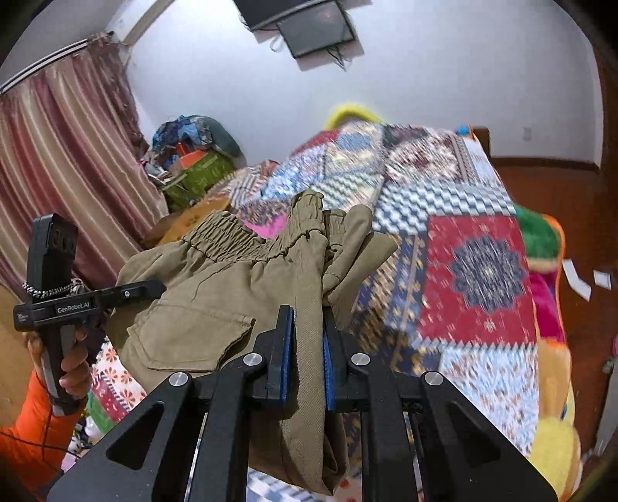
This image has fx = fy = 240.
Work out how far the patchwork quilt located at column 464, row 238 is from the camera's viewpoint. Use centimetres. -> 28.8
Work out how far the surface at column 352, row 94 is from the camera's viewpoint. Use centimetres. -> 120.5
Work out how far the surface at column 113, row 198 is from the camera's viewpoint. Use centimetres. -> 132.9
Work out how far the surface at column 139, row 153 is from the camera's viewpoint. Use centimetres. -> 159.8
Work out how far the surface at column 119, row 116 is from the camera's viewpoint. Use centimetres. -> 134.1
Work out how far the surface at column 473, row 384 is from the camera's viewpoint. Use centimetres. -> 16.6
